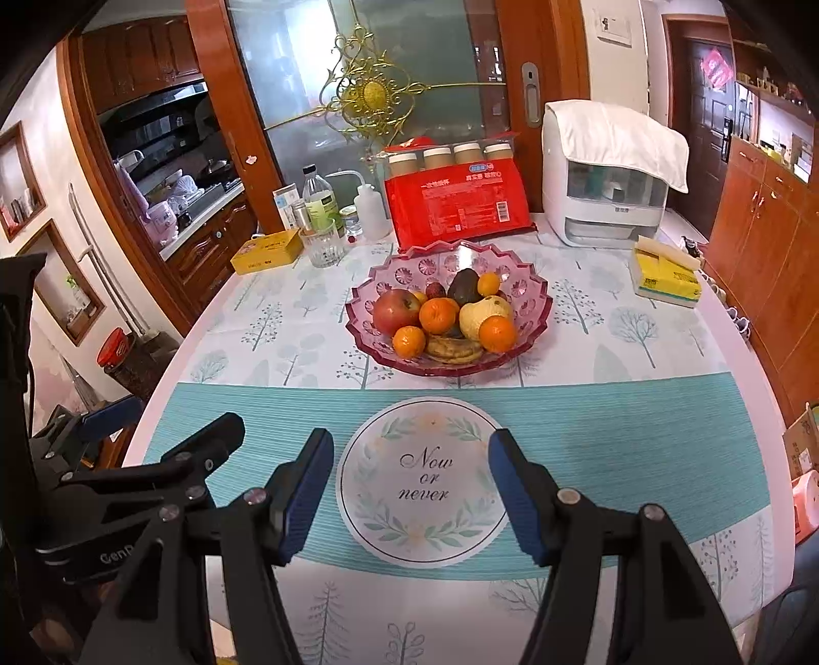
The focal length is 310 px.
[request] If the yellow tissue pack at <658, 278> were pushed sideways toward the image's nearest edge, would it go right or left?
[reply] right
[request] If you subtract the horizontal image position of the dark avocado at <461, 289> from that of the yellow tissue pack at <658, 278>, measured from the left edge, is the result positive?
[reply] yes
